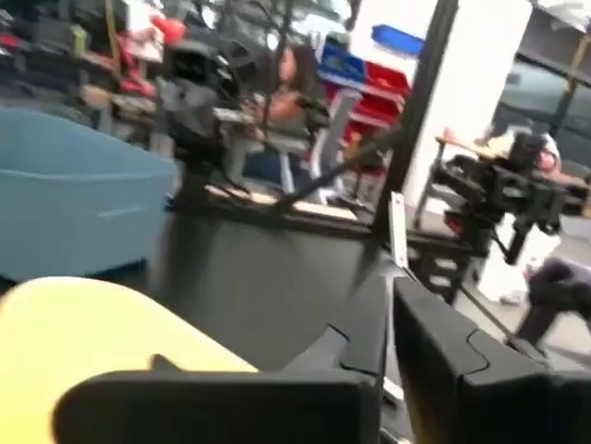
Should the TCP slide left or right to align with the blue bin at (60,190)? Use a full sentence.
The side of the gripper that the blue bin at (60,190) is on is the left.
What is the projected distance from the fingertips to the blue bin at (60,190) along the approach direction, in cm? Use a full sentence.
In the pointing direction, the distance still to close between the jaws and the blue bin at (60,190) is 26.7 cm.
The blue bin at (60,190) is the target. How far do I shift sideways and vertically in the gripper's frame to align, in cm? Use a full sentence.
The sideways and vertical offset from the gripper's axis to the blue bin at (60,190) is 28.7 cm left and 4.0 cm down.
